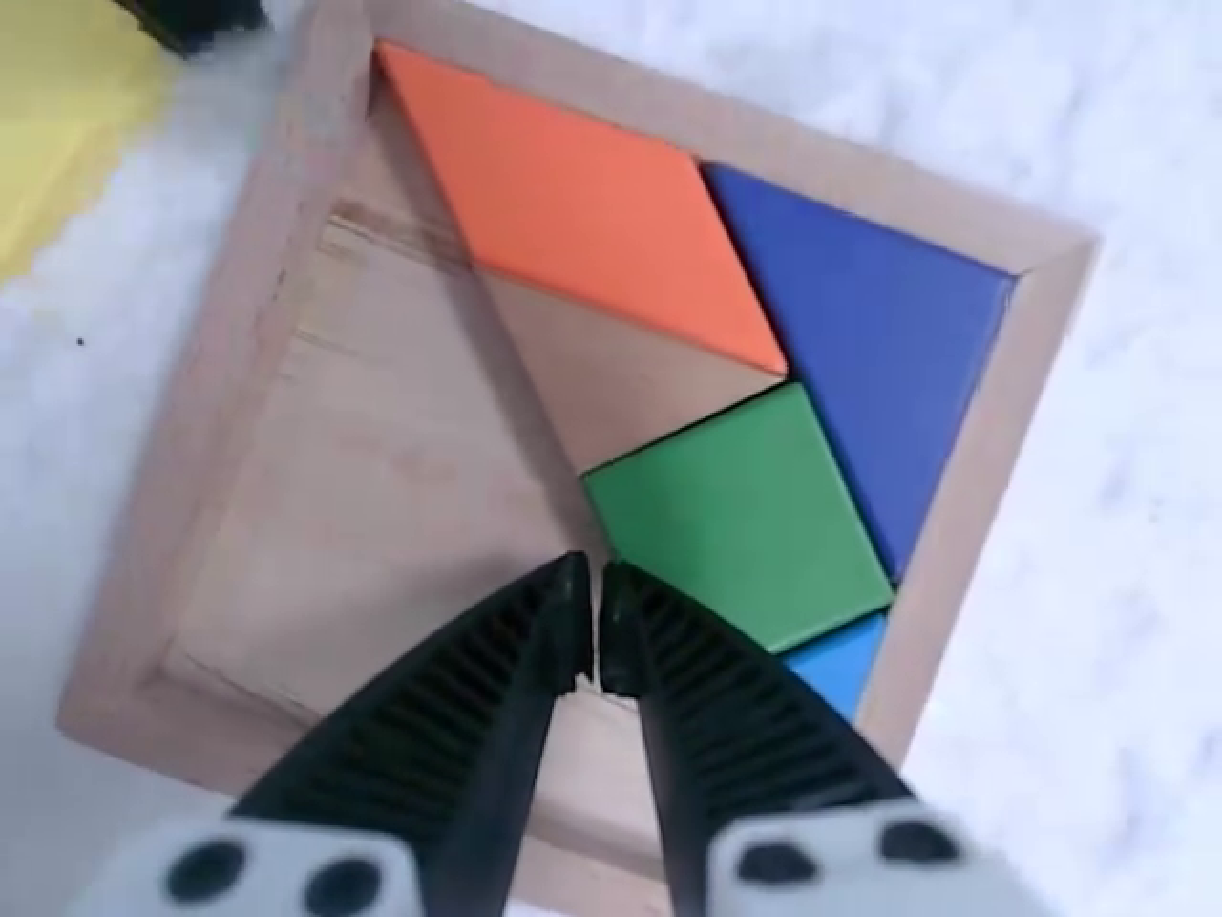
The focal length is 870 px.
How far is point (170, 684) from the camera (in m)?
0.135
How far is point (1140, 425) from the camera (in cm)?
13.5
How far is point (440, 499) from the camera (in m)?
0.134
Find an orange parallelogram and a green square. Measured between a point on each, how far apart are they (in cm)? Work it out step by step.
Orange parallelogram: at (575, 201), depth ≈ 12.7 cm
Green square: at (745, 505), depth ≈ 12.7 cm
Difference across the image ≈ 5.1 cm
Depth difference = 12.7 − 12.7 = 0.0 cm
Distance = √(difference across the image² + depth difference²) = √(5.1² + 0.0²) = 5.1 cm
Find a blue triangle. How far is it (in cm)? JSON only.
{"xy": [869, 325], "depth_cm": 12.6}
